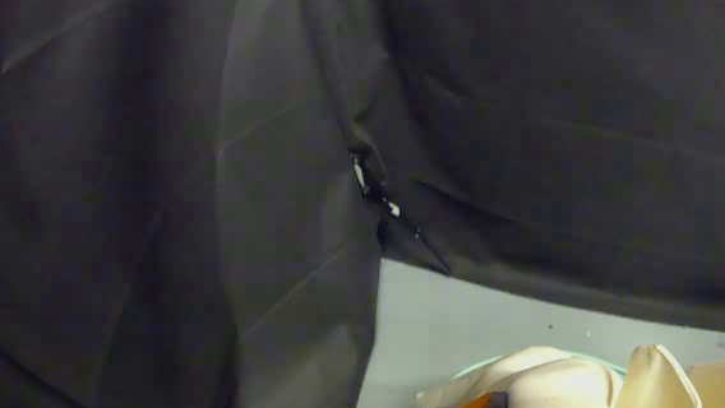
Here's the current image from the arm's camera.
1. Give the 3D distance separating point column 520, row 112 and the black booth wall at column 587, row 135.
146 millimeters
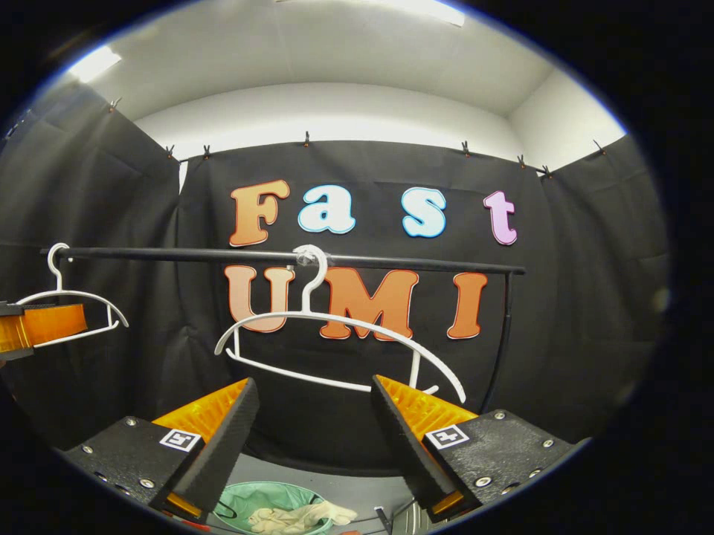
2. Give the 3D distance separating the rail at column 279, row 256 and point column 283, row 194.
822 millimeters
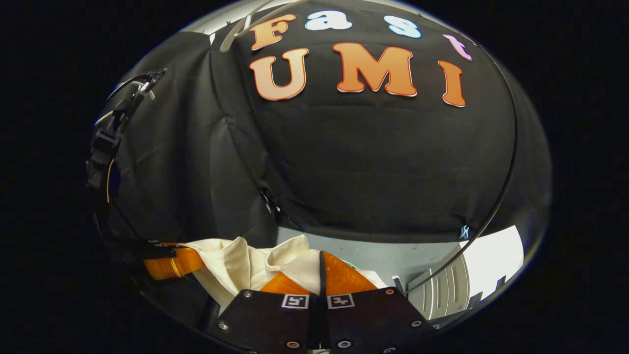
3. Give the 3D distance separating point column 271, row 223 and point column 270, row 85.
963 millimeters
